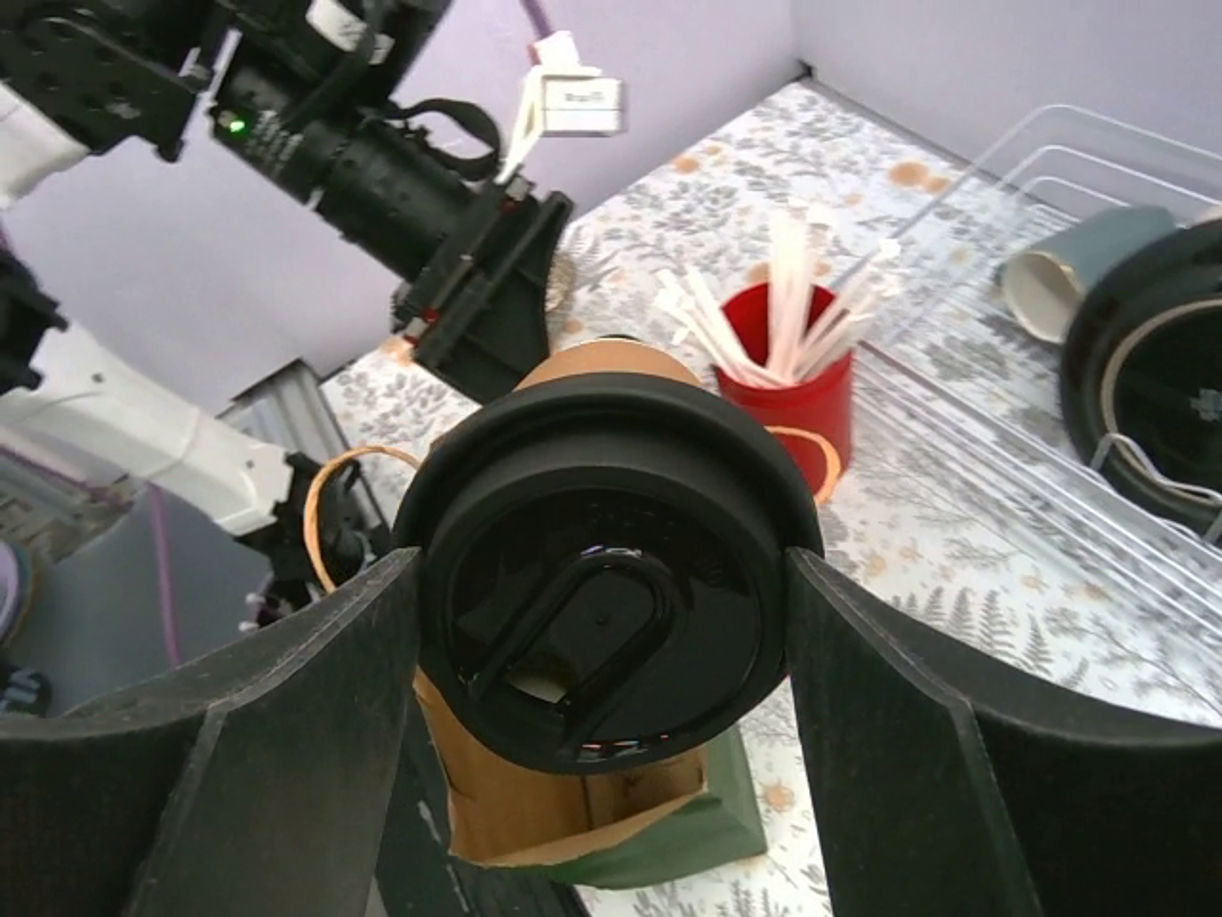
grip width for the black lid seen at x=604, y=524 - 7.6cm
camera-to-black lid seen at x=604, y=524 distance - 13.5cm
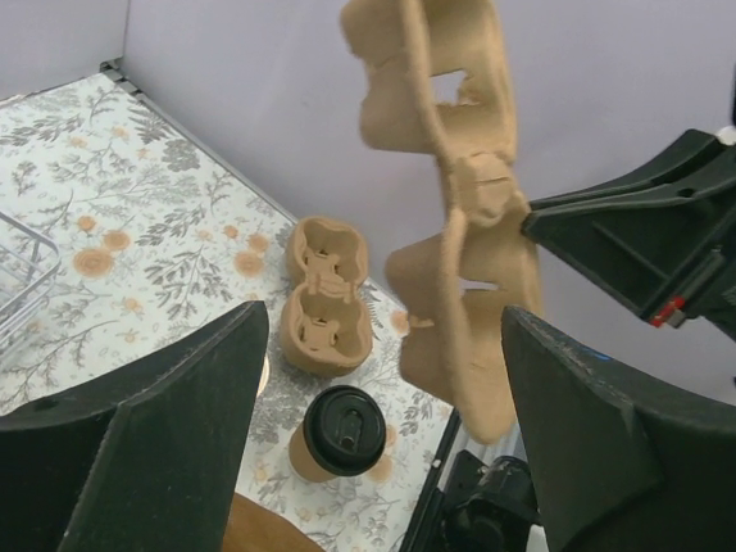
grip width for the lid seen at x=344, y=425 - 8.2cm
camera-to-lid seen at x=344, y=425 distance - 49.0cm
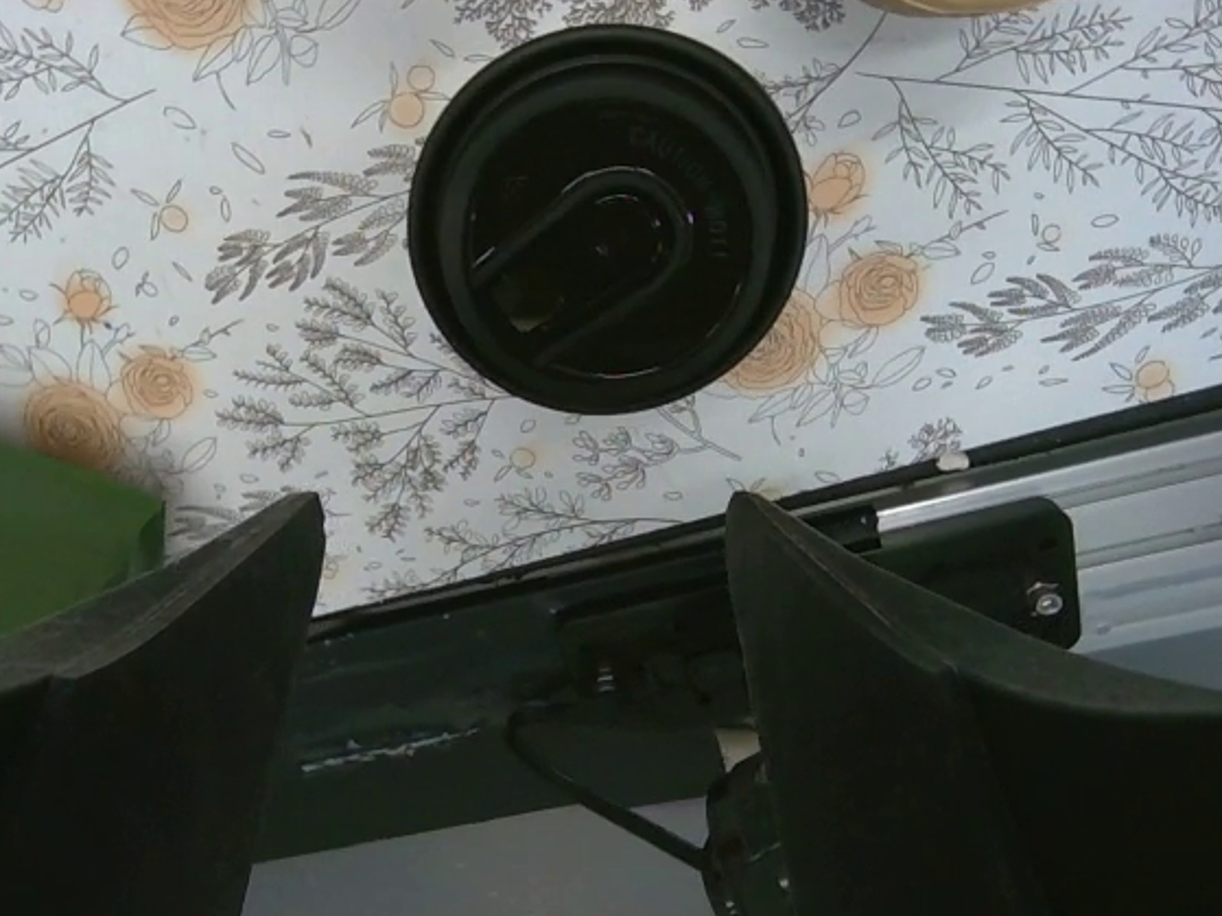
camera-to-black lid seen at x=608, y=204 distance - 18.1cm
